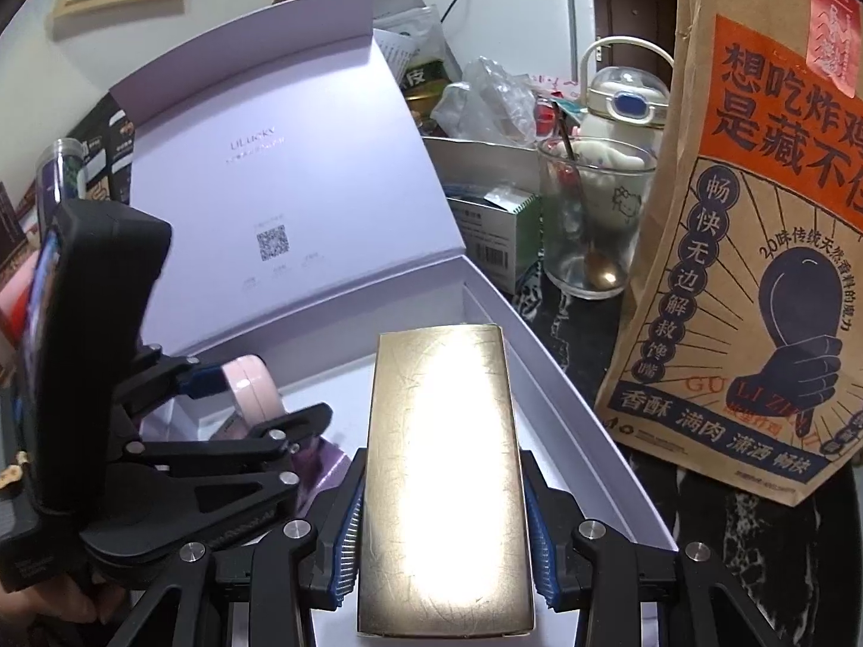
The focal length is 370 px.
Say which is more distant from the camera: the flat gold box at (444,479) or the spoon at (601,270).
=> spoon
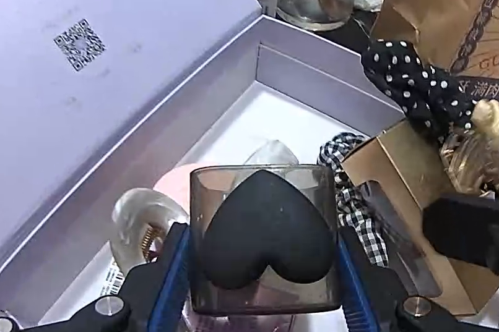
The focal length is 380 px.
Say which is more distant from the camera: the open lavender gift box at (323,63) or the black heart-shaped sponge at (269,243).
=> open lavender gift box
